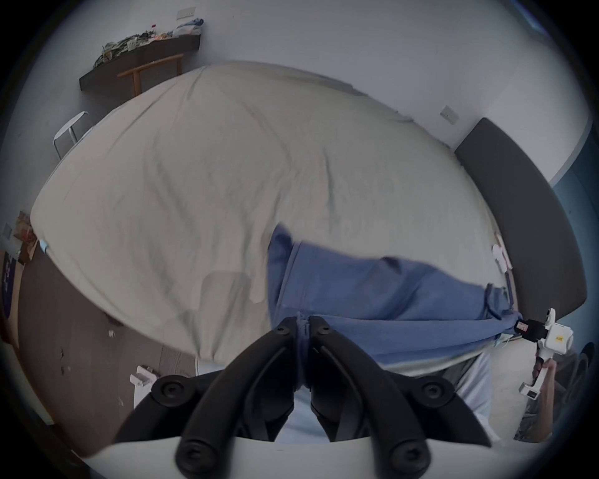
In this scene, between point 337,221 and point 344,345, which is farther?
point 337,221

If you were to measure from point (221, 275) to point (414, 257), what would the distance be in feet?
0.94

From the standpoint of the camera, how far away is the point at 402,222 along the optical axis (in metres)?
0.29

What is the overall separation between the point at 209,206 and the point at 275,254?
0.11m

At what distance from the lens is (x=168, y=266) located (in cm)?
17.2

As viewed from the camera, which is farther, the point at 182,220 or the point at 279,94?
the point at 279,94

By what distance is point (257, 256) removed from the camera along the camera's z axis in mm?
198

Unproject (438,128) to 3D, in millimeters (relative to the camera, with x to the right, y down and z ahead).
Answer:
(899, -727, 759)

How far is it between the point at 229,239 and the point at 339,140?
335 millimetres

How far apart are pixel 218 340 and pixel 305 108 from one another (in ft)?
1.82

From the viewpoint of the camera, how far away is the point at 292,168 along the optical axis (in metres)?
0.27

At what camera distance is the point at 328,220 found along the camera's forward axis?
24.3 centimetres

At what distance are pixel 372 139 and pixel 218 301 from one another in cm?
52.3

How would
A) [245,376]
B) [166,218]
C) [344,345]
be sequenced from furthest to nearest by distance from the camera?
1. [166,218]
2. [344,345]
3. [245,376]

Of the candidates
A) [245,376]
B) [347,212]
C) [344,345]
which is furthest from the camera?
[347,212]

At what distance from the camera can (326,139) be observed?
0.35m

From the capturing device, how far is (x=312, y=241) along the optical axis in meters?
0.22

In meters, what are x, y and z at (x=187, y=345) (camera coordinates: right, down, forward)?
(-0.119, 0.113, 0.143)

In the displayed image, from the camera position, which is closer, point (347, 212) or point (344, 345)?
point (344, 345)

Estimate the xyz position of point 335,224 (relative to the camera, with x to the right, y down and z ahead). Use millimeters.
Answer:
(49, -22, 242)

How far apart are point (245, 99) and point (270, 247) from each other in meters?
0.45

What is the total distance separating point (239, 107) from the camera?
34.6 centimetres

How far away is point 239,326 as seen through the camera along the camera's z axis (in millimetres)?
162
